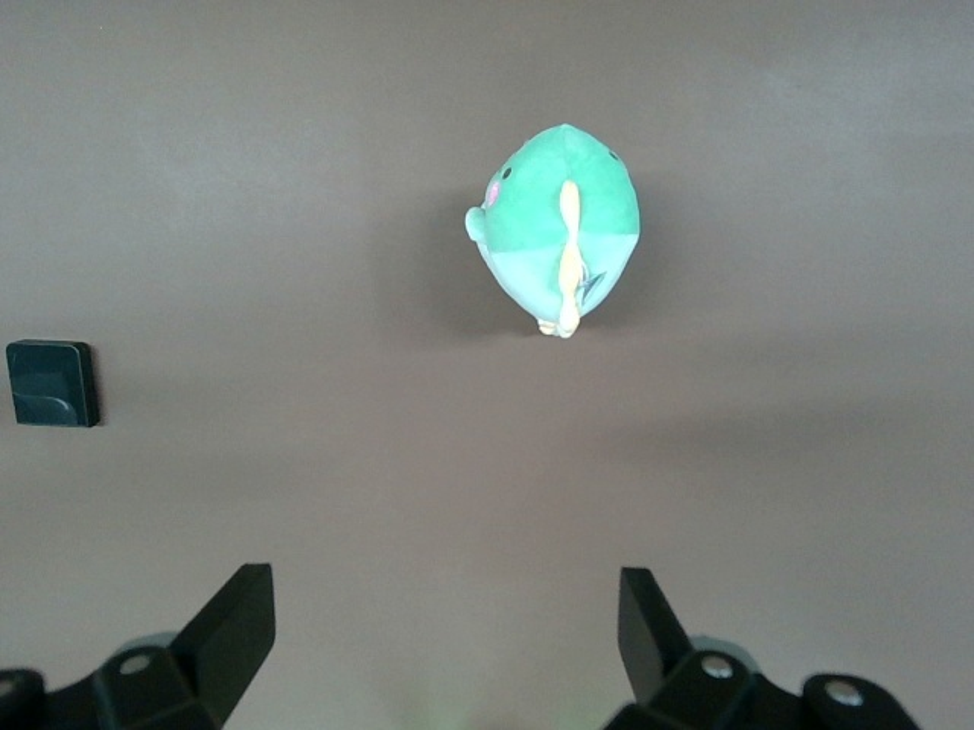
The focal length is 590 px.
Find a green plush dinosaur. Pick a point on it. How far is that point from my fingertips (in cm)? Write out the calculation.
Where the fingertips would meet: pixel (452, 581), depth: about 16.4 cm
Green plush dinosaur: pixel (553, 228), depth: about 35.9 cm
Forward = object depth - fingertip depth = 35.9 - 16.4 = 19.5 cm
Right of the fingertips: about 4.9 cm
Down from the fingertips: about -14.4 cm
Total distance = sqrt(forward^2 + right^2 + down^2) = sqrt(19.5^2 + 4.9^2 + (-14.4)^2) = 24.7 cm
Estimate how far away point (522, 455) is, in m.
0.588
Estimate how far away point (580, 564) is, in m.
0.614
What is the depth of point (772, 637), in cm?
62.7
